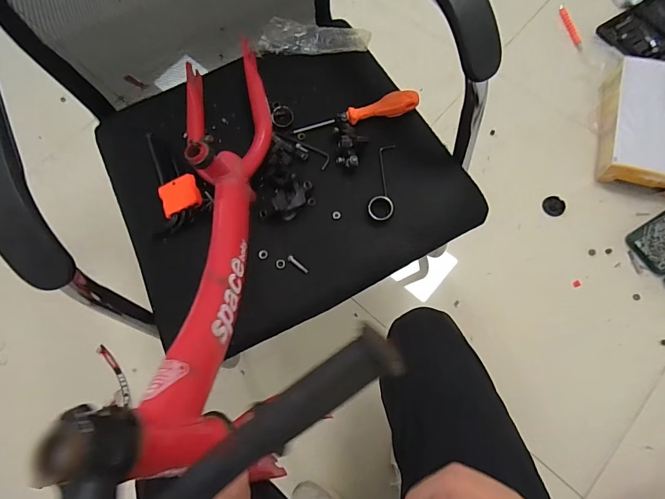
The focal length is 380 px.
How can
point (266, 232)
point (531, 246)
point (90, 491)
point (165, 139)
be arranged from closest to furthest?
point (90, 491) → point (266, 232) → point (165, 139) → point (531, 246)

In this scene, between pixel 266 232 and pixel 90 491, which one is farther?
pixel 266 232

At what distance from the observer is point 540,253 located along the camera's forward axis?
976 millimetres

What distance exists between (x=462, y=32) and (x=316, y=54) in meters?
0.28

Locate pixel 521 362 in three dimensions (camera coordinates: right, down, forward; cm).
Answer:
(44.7, 26.6, 89.8)

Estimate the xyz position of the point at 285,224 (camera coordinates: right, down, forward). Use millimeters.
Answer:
(-65, -34, 525)

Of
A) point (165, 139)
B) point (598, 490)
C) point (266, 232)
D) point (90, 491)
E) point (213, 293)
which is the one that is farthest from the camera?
point (598, 490)

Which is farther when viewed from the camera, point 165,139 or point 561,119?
point 561,119

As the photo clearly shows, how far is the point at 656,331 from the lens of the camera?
888mm

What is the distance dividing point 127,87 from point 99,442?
123.0cm

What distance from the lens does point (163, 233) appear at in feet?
1.73

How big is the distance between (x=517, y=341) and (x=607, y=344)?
20.0 cm

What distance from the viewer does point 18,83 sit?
0.98 m

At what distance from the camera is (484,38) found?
394 millimetres

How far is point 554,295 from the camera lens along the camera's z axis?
947 millimetres

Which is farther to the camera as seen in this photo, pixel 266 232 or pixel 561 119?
pixel 561 119

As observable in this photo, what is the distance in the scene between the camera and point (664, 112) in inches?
36.98

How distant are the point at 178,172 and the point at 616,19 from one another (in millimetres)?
1331

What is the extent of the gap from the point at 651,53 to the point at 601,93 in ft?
0.71

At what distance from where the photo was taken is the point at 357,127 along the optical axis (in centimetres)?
56.6

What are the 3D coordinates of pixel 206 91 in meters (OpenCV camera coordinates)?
(-0.201, -0.251, 0.604)

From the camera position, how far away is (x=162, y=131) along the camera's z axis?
593 mm

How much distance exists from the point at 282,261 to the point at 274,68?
12.36 inches
